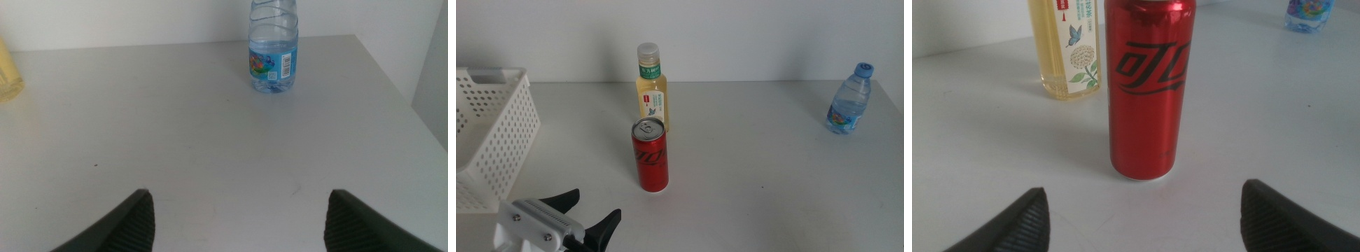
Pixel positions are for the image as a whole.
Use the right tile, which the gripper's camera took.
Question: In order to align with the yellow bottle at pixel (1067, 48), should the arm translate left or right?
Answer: left

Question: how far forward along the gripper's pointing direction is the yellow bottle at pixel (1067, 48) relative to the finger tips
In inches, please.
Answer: about 8.8 inches

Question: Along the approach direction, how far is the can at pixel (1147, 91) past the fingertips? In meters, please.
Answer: about 0.099 meters

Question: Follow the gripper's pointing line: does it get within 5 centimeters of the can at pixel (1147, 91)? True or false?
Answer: true

